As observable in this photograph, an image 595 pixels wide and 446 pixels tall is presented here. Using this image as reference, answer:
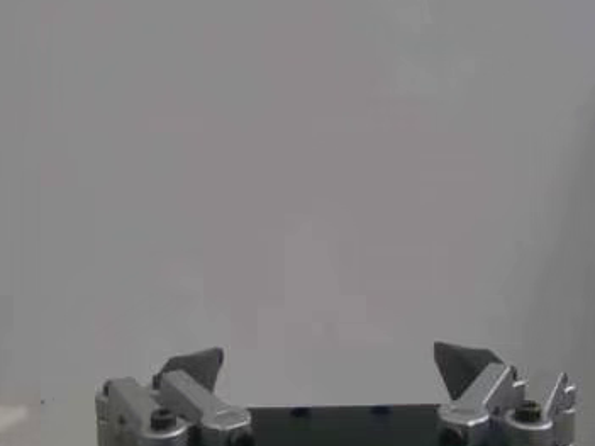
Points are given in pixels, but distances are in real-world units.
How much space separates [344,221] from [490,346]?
0.225m

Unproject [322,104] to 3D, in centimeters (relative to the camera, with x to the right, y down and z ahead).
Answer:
(3.1, -13.9, 66.1)

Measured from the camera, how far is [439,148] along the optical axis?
65.7 centimetres

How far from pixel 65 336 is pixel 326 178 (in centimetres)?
35.2

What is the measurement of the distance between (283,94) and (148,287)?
0.275 meters

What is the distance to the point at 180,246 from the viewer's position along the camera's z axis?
0.652m

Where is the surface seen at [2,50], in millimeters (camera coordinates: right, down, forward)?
(-346, -203, 669)

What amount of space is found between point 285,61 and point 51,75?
27.5 cm

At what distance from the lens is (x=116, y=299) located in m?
0.649

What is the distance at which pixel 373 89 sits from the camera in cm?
66.1

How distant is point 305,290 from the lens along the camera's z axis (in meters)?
0.648

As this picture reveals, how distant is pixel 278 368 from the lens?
0.642m

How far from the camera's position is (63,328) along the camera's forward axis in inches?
25.51

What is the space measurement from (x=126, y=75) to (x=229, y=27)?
5.26 inches

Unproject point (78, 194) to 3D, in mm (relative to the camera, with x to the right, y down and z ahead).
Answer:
(-253, -33, 657)

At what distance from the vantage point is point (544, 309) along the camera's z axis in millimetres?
644

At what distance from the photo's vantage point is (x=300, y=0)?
66.8 centimetres

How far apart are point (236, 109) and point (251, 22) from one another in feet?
0.344
